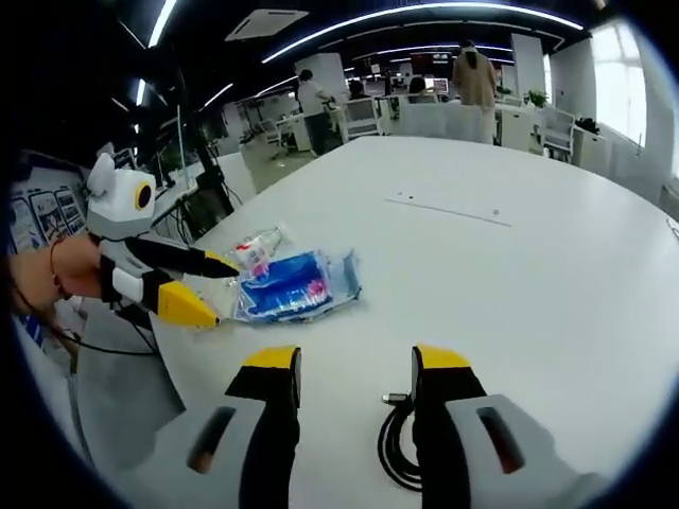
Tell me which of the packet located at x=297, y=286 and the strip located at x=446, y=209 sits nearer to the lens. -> the packet
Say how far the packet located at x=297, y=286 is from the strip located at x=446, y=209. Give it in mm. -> 334 mm
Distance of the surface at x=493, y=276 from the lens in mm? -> 287 mm
